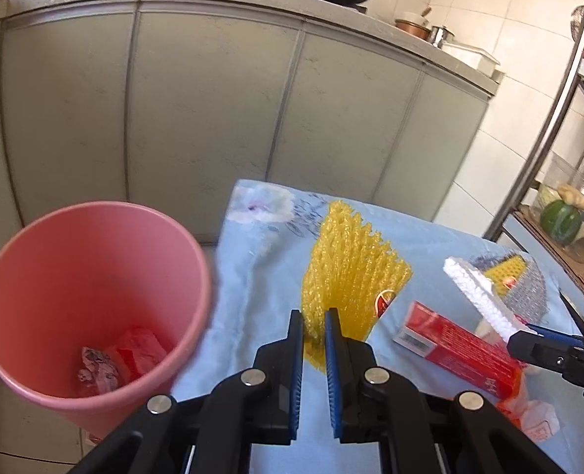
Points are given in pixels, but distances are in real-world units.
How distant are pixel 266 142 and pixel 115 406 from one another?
29.06 inches

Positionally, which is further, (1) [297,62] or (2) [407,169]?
(2) [407,169]

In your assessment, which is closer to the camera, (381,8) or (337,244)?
(337,244)

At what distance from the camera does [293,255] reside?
0.309 metres

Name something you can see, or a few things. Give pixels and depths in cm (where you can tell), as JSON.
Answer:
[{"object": "pink bin", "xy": [90, 302], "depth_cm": 31.8}, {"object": "metal shelf rack", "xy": [559, 113], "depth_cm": 38.7}, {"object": "yellow foam net", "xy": [351, 268]}, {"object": "small orange-white plastic bag", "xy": [529, 416], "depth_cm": 15.5}]

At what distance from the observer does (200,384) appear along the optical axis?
17.5cm

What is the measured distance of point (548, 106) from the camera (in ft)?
2.187

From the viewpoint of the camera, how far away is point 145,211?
0.953ft

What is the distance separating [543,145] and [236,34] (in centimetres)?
70.5

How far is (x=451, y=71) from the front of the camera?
772mm

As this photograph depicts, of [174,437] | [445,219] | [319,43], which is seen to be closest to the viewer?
[174,437]

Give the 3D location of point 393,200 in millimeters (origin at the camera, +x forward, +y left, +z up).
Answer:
(1078, -373, 138)

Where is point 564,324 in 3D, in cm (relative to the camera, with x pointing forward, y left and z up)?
(30.1, -40.0, -13.0)

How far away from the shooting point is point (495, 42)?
2.631 ft

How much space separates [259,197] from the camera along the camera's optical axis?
1.187ft

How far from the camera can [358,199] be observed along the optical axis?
101.8 centimetres

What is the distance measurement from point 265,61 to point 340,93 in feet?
0.745

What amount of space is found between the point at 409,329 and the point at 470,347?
67mm
